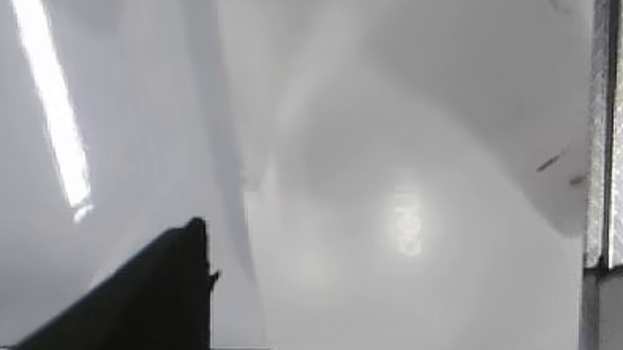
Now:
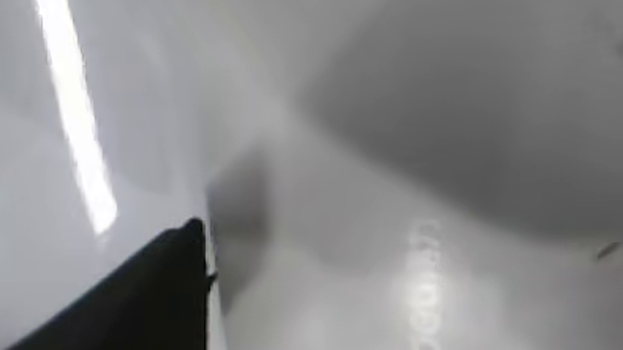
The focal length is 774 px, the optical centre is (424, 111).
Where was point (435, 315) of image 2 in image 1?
[417, 221]
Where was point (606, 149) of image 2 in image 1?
[542, 86]
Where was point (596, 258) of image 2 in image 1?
[536, 172]
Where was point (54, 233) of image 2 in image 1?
[93, 178]
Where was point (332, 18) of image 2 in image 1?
out of view
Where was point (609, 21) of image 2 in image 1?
out of view
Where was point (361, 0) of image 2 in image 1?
out of view
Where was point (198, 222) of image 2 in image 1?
on the gripper
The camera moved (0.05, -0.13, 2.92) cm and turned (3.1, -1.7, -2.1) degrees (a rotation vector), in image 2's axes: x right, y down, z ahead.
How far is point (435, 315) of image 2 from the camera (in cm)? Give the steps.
Same point in image 1: (417, 221)
Lens distortion: small
Without the rotation = (417, 221) rotated by (-3.1, 1.7, 2.1) degrees = (435, 264)
Parallax in y = 264 − 315 = -51 px
Pixels from centre = 264 − 111 = 153 px
Depth = (focal length × move down − pixels from centre × move ahead) ÷ parallax = (774 × (-0.13) − 153 × 2.92) ÷ (-51) = (-100.62 − 446.76) ÷ (-51) = -547.38 ÷ (-51) = 10.7 cm
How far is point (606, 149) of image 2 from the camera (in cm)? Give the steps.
Same point in image 1: (542, 86)
Lens distortion: small
Without the rotation = (542, 86) rotated by (-3.1, 1.7, 2.1) degrees = (566, 133)
Parallax in x = 566 − 606 = -40 px
Pixels from centre = 566 − 424 = 142 px
Depth = (focal length × move right − pixels from centre × move ahead) ÷ parallax = (774 × 0.05 − 142 × 2.92) ÷ (-40) = (38.7 − 414.64) ÷ (-40) = -375.94 ÷ (-40) = 9.4 cm
